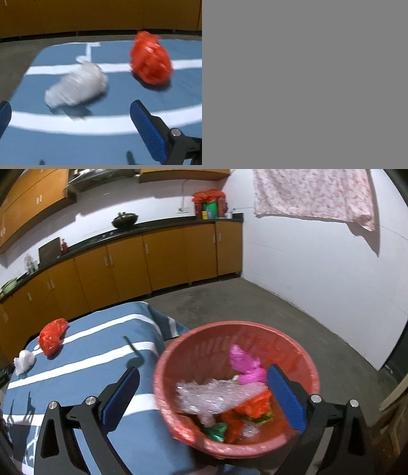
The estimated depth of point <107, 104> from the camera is 0.23 m.
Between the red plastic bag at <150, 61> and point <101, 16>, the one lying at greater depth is point <101, 16>.
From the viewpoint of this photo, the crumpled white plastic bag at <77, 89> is 0.20 m away.
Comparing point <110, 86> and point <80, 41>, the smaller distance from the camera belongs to point <110, 86>.
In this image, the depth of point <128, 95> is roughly 0.24 m.
